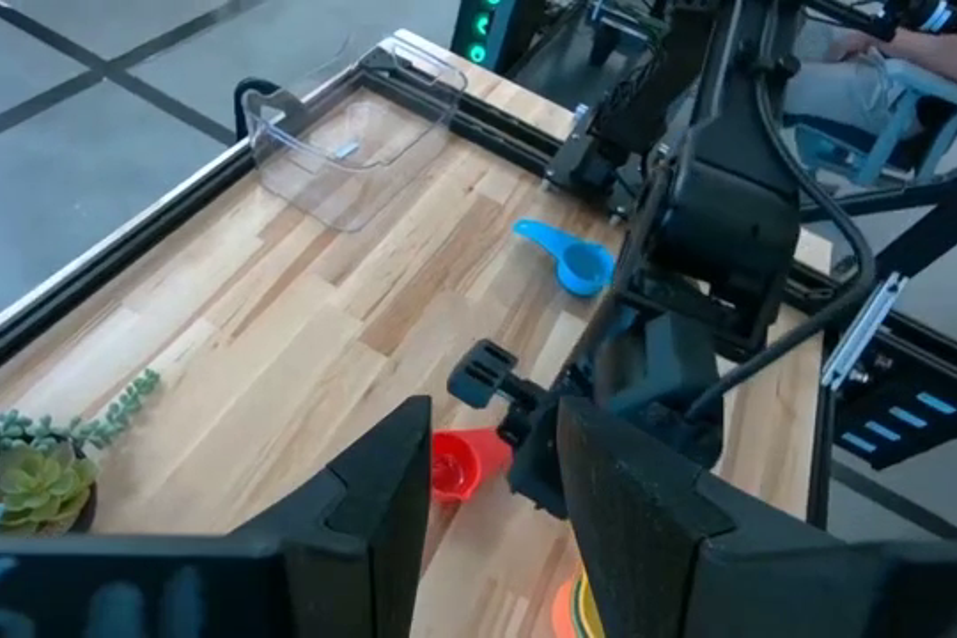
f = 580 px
side-to-side offset of the plant at x=43, y=488 from fingertips
Measure in millimeters.
left 283
Quick check: fingertips to the red cup, along the approach axis, how far in millimeters? Number only.
352
Along the tool's pointing axis, how far past the tip is the plant at x=43, y=488 in millimeters? Number only.
221
Please tell me if, in the camera image, the end effector must shift up or down to be aimed at the red cup.
down
